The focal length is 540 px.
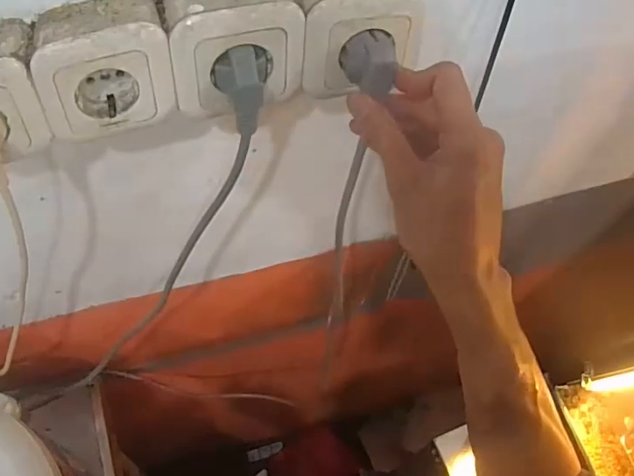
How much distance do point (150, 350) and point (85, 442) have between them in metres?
0.16

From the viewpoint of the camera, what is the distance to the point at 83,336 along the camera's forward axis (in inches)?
23.71

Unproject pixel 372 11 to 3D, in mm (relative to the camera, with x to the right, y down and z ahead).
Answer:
(35, -137, 306)

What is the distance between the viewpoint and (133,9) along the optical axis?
0.896 feet

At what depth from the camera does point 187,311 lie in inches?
25.36

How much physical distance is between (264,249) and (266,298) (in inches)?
4.41

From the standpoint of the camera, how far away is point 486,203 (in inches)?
11.87

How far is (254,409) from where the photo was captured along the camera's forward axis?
1121 mm

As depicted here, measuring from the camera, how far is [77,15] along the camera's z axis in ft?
0.89

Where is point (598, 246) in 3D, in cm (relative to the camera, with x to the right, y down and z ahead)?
(53.7, 1.6, 92.5)

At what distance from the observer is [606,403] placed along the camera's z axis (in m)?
0.57

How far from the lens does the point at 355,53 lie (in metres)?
0.32

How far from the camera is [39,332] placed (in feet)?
1.89

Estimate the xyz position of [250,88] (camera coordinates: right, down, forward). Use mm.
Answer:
(-38, -86, 299)
